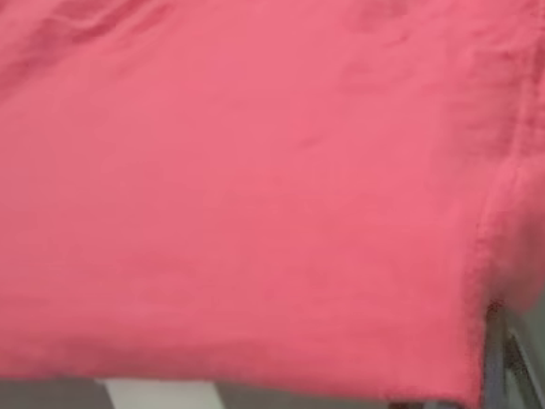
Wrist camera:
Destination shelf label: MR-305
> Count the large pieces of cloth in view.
Just one.
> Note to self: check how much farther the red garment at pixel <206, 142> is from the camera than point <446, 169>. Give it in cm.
6.4 cm
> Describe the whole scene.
A coral-pink piece of fabric fills most of the view, with creases near the top and a seam along the right side. Below its lower edge there are grey areas and a white patch, and a dark, narrow object shows at the lower right. The image is somewhat blurry.
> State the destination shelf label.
The destination shelf label is MR-305.
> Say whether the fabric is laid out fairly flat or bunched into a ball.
It is spread out fairly flat, with some creases.
